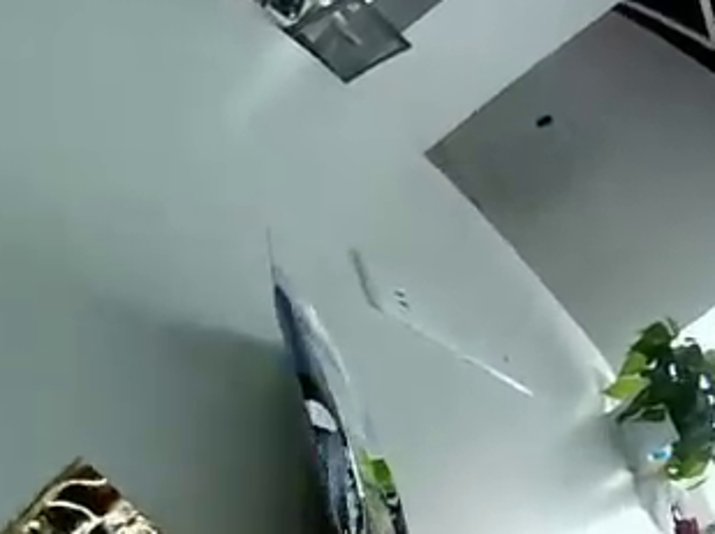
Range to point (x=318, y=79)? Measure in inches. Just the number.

26.7

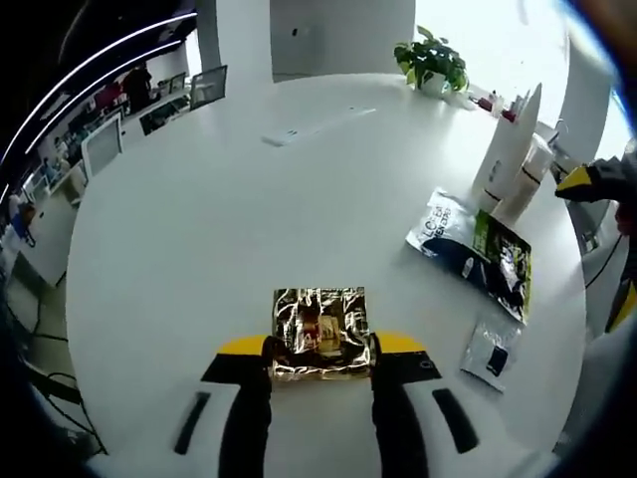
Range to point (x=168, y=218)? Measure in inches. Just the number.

8.1

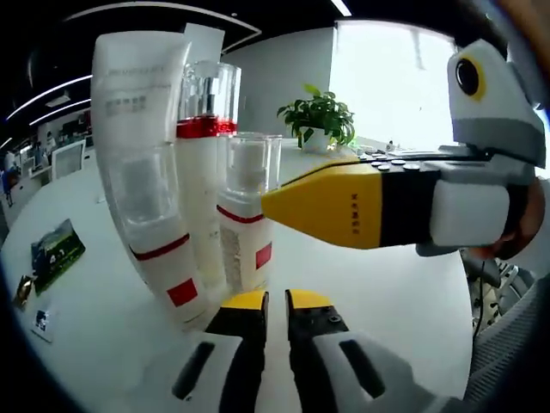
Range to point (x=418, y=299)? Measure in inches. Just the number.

4.9

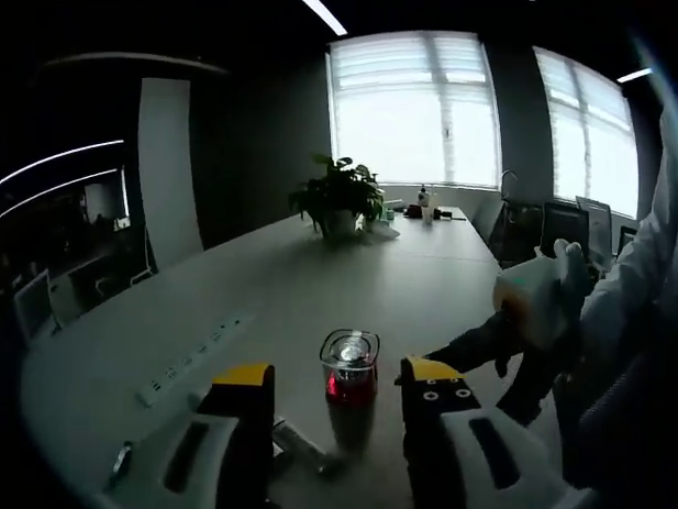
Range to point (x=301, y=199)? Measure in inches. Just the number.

35.5

